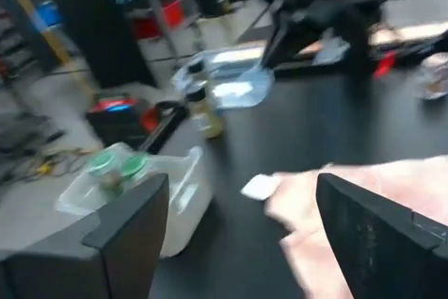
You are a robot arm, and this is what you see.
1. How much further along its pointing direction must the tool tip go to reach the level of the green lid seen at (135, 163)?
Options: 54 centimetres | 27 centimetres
27 centimetres
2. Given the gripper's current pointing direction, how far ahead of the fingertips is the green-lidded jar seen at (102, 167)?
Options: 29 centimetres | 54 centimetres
29 centimetres
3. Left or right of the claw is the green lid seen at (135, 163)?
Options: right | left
left
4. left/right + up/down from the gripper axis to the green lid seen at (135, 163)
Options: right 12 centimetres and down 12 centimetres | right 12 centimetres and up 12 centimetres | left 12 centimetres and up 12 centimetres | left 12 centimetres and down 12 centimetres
left 12 centimetres and down 12 centimetres
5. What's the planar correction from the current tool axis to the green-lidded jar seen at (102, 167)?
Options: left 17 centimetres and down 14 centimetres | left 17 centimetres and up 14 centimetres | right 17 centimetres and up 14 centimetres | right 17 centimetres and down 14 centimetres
left 17 centimetres and down 14 centimetres
